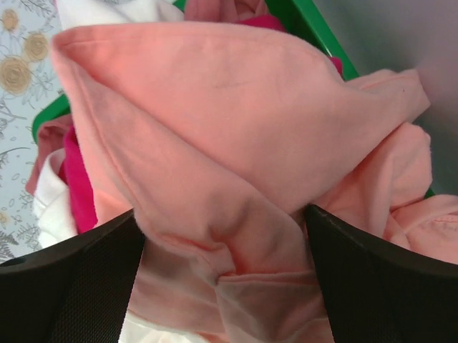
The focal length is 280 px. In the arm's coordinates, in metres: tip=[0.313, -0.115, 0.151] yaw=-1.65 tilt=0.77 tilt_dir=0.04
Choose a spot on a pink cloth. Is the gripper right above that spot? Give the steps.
Pink cloth: at (51, 131)
Where the gripper would land: (226, 210)
Error right in the picture: about -0.153 m
Error up in the picture: about 0.045 m
Picture right, in the arm's axes = (cos(yaw), sin(yaw)) = (cos(-1.65), sin(-1.65)) = (-0.079, -0.997)
Picture up, in the arm's axes = (-sin(yaw), cos(yaw)) = (0.997, -0.079)
Move = error right * picture right + error up * picture up = -0.153 * (-0.079, -0.997) + 0.045 * (0.997, -0.079) = (0.057, 0.149) m
Target = tip + move = (0.313, -0.115) + (0.057, 0.149) = (0.370, 0.034) m
Length of the move = sqrt(0.057^2 + 0.149^2) = 0.160 m
Lined up (within 0.02 m)? 0.160 >= 0.02, so no
